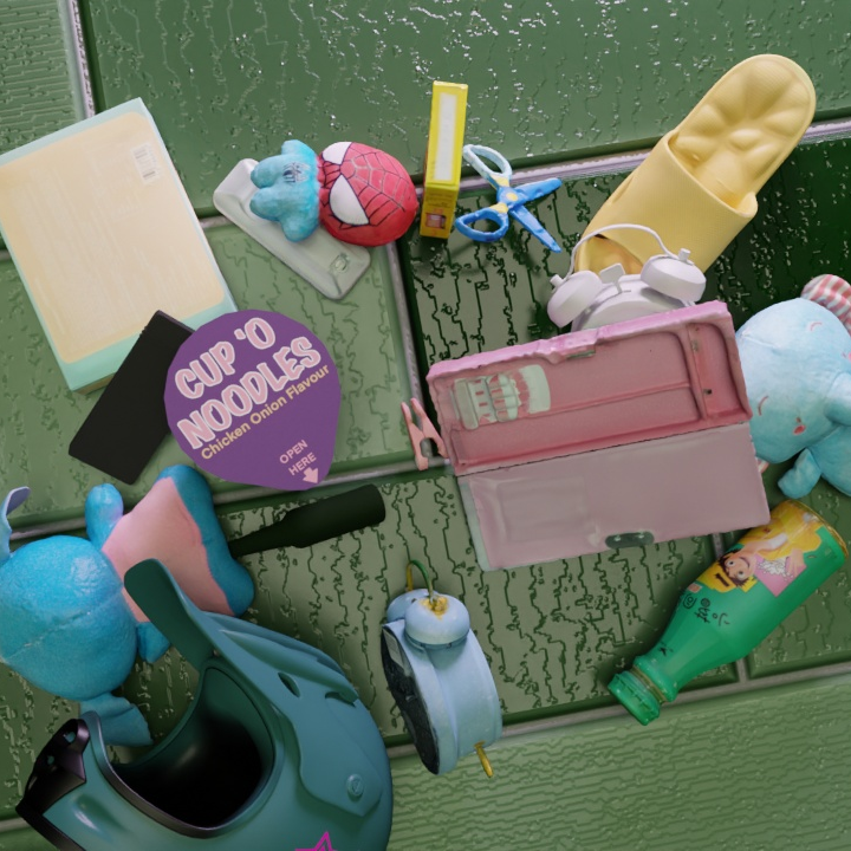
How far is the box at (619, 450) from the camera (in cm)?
82.9
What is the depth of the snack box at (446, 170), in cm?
81.6
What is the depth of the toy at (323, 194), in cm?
84.9
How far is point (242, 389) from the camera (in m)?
0.752
